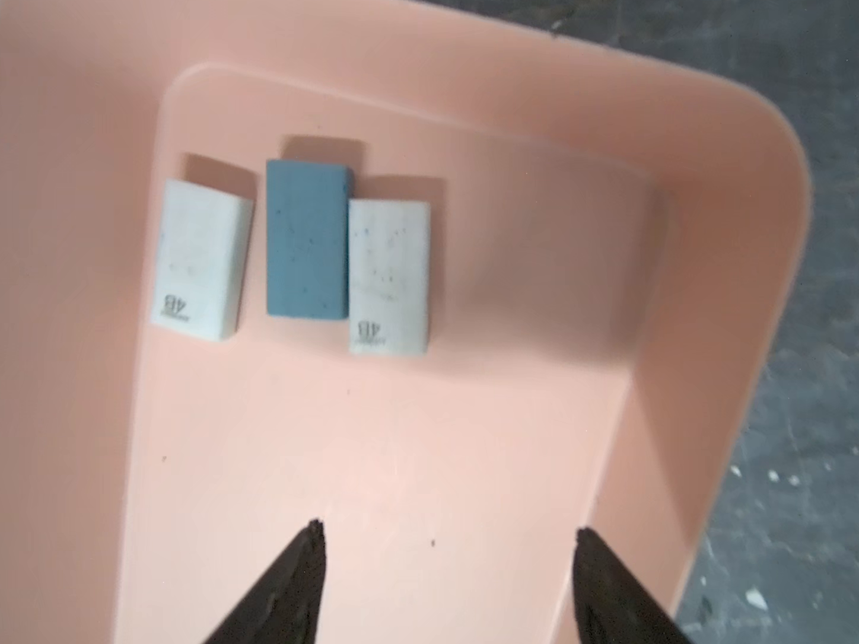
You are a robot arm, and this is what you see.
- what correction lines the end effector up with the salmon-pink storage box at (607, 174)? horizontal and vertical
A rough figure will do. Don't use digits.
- right: five centimetres, up: seven centimetres
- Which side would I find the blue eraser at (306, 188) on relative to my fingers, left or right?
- left
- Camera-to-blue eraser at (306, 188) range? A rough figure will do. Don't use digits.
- twelve centimetres
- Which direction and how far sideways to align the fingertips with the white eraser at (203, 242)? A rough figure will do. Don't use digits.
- left: eight centimetres
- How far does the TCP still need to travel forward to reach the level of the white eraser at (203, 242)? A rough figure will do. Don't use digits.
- six centimetres
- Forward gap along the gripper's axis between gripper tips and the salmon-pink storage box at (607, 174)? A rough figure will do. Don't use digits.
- seven centimetres
